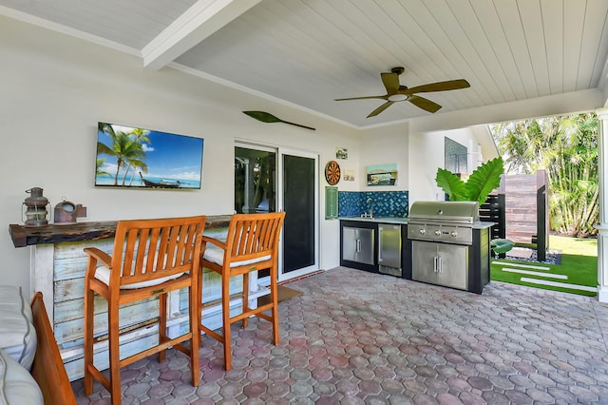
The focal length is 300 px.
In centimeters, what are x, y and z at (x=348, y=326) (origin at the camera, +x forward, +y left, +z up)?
(282, -42, -117)

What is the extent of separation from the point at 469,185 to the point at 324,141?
2554mm

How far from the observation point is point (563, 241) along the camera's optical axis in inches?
303

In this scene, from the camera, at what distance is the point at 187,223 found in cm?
177

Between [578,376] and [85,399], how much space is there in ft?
10.5

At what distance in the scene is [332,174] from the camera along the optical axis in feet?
16.6

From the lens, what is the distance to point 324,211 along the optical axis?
4.94m

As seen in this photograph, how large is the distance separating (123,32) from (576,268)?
7.00 metres

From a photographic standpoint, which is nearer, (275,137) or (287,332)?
(287,332)

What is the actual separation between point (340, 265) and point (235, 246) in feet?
11.2

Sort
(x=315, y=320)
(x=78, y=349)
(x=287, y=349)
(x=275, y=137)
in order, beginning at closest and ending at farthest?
(x=78, y=349) → (x=287, y=349) → (x=315, y=320) → (x=275, y=137)

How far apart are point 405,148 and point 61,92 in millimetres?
4559

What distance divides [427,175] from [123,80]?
508 centimetres

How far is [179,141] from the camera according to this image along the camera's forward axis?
297 centimetres

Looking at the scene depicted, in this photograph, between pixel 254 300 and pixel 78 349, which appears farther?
pixel 254 300

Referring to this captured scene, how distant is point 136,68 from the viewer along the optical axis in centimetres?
276

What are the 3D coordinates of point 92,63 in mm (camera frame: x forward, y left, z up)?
(2520, 1789, 1178)

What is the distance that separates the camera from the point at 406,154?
5078 mm

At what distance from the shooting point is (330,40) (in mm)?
2609

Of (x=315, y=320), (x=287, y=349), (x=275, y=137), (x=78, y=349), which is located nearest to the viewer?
(x=78, y=349)

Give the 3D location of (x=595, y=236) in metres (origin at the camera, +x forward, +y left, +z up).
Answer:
(8.37, -8.19, -0.95)

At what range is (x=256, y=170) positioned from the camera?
4.01m

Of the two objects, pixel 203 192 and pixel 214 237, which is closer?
pixel 214 237
